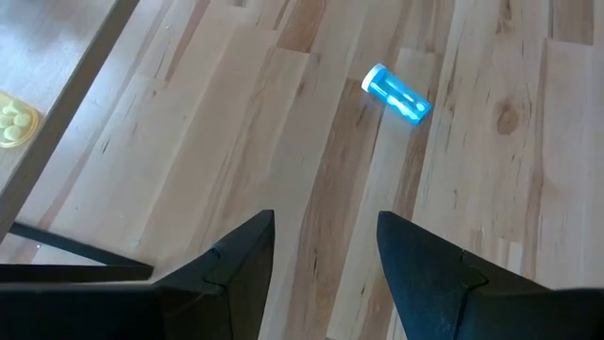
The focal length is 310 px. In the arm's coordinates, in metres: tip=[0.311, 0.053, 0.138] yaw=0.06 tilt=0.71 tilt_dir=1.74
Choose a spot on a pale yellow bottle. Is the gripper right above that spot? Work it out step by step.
Pale yellow bottle: at (20, 116)
Spot straight below the gripper: (333, 259)
Error right in the picture ≈ -0.146 m
Error up in the picture ≈ 0.054 m
Picture right, in the arm's axes = (cos(yaw), sin(yaw)) = (cos(0.06), sin(0.06)) = (0.998, 0.060)
Picture up, in the arm's axes = (-sin(yaw), cos(yaw)) = (-0.060, 0.998)
Move = error right × picture right + error up × picture up = -0.146 × (0.998, 0.060) + 0.054 × (-0.060, 0.998) = (-0.149, 0.045) m
Goal = tip + move = (0.311, 0.053) + (-0.149, 0.045) = (0.162, 0.098) m
Distance to move = √((-0.149)² + 0.045²) = 0.156 m
Lined up (within 0.02 m)? 0.156 ≥ 0.02, so no
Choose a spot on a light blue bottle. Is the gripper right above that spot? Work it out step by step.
Light blue bottle: at (382, 84)
Spot straight below the gripper: (333, 259)
Error right in the picture ≈ 0.049 m
Error up in the picture ≈ 0.152 m
Picture right, in the arm's axes = (cos(yaw), sin(yaw)) = (cos(0.06), sin(0.06)) = (0.998, 0.060)
Picture up, in the arm's axes = (-sin(yaw), cos(yaw)) = (-0.060, 0.998)
Move = error right × picture right + error up × picture up = 0.049 × (0.998, 0.060) + 0.152 × (-0.060, 0.998) = (0.040, 0.155) m
Goal = tip + move = (0.311, 0.053) + (0.040, 0.155) = (0.351, 0.208) m
Distance to move = √(0.040² + 0.155²) = 0.160 m
Lined up (within 0.02 m)? 0.160 ≥ 0.02, so no
